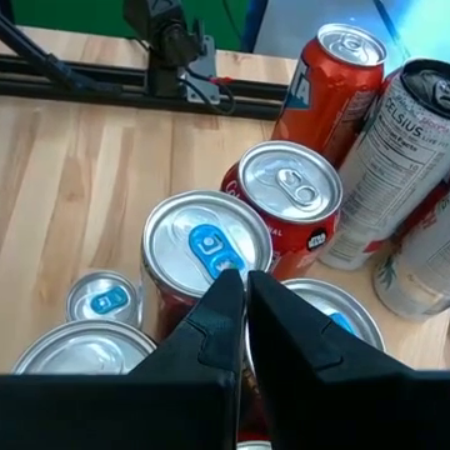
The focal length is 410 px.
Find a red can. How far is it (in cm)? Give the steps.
Pixel: (281, 176)
Edge pixels: (256, 145), (320, 249)
Size in the image = √((320 − 256)² + (249 − 145)²) = 122 px
Physical size ≈ 6.4 cm
Depth = focal length × physical size ÷ size in the image = 410 × 6.4 ÷ 122 = 21.5 cm
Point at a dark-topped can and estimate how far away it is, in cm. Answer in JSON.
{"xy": [436, 106], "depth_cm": 21.1}
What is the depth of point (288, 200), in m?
0.20
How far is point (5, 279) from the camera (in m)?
0.43
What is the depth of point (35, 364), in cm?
13.4
